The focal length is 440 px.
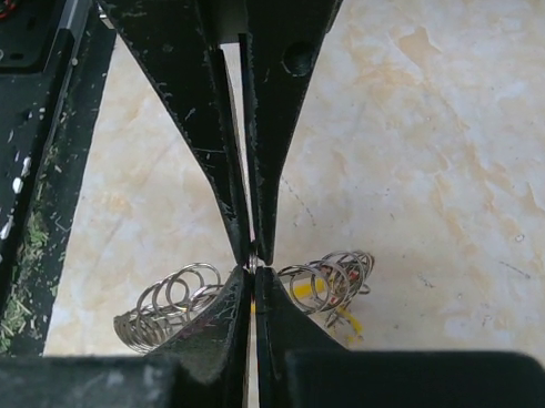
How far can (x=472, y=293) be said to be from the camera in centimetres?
26.0

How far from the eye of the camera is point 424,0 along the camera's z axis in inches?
14.35

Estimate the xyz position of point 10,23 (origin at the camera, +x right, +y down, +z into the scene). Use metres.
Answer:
(-0.213, -0.146, 0.352)

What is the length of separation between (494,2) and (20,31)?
38.6 cm

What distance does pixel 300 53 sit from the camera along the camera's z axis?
99mm

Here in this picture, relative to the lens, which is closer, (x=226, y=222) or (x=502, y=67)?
(x=226, y=222)

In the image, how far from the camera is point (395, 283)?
0.26 metres

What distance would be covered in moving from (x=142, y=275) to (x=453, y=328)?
0.19 m

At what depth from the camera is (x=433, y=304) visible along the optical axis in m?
0.26

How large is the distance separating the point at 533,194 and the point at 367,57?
15.5cm

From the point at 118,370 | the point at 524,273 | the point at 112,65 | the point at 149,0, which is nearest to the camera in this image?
the point at 118,370

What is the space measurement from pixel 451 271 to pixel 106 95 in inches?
10.85

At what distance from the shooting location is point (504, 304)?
25.7 cm

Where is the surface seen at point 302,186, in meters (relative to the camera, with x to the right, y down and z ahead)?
(0.020, -0.011, 0.294)

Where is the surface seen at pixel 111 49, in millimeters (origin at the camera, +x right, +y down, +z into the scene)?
(-138, -132, 373)

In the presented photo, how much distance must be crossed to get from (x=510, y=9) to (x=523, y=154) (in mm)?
139

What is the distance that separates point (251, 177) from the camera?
12.9 cm

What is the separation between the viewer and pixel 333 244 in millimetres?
276

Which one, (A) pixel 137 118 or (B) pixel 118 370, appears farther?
(A) pixel 137 118

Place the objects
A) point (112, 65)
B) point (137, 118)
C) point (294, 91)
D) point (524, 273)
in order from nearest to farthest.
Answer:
point (294, 91) < point (524, 273) < point (137, 118) < point (112, 65)

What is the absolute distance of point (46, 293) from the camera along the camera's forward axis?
0.934 ft

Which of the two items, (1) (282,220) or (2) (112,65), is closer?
(1) (282,220)

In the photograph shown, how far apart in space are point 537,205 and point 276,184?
0.23 meters
